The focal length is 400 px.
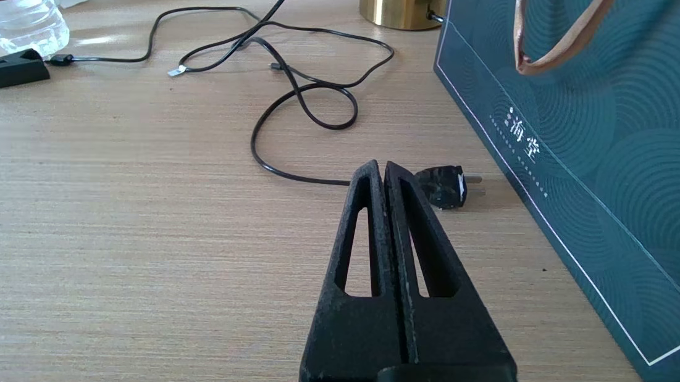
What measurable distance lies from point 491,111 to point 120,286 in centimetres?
28.1

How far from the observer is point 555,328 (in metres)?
0.221

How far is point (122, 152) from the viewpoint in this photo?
1.057 feet

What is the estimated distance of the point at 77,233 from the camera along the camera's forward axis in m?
0.269

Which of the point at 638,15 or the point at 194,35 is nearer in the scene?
the point at 638,15

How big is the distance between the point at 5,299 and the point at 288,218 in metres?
0.170

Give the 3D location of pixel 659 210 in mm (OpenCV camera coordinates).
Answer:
(146, 9, 178)

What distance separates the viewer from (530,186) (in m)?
0.271

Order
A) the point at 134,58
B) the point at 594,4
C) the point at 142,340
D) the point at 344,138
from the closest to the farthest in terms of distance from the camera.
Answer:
the point at 594,4 → the point at 142,340 → the point at 344,138 → the point at 134,58

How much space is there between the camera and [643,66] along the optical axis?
17.5 cm

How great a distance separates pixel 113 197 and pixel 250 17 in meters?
0.285

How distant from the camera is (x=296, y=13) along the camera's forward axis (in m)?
0.486

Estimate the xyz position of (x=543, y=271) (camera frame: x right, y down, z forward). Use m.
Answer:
(0.126, 0.050, 0.246)

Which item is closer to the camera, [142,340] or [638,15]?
[638,15]

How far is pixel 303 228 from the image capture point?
268 mm

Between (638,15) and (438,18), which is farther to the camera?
(438,18)

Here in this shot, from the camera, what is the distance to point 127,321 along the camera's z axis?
0.225 metres

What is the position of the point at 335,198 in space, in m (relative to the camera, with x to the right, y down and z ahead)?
(-0.003, 0.005, 0.286)

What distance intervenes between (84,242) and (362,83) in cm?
26.1

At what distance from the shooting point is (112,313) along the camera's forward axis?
0.752 feet

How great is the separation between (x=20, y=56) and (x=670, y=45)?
50.3 centimetres

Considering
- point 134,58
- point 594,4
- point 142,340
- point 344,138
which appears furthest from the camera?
point 134,58

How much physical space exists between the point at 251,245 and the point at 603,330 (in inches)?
8.35
